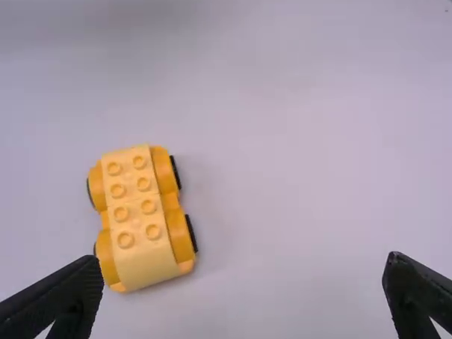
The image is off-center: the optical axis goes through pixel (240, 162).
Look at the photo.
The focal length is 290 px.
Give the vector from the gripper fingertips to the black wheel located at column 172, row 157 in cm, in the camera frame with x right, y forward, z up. [-5.1, 12.3, 3.9]
